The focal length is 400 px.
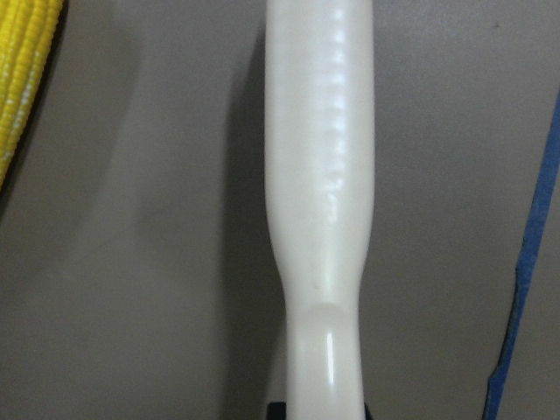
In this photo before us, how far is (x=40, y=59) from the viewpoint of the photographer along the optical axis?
223 mm

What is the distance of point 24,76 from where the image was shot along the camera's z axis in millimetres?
215

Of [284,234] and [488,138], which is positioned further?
[488,138]

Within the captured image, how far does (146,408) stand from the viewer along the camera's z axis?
24.2 cm

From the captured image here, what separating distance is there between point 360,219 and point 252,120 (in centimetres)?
12.5

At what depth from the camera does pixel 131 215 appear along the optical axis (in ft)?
0.784

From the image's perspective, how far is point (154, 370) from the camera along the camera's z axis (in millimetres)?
241

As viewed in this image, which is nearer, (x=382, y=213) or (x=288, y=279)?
(x=288, y=279)

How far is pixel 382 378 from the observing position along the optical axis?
23.4cm

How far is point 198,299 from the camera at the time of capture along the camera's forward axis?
0.238 metres

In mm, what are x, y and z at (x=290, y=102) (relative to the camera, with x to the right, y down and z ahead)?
(3, -35, 132)

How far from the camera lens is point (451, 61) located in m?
0.227

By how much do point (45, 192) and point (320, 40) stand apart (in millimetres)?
194

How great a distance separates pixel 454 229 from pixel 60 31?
257mm

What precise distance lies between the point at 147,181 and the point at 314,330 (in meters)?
0.155

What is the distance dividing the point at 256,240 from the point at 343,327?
0.119 metres

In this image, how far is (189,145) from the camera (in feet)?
0.774

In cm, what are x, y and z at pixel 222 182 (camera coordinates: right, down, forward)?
(-3.4, -1.5, 23.6)

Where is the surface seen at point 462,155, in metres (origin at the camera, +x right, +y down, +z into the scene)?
(0.102, -0.030, 0.228)

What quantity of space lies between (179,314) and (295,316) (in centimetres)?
13.5

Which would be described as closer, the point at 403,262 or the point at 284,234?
the point at 284,234
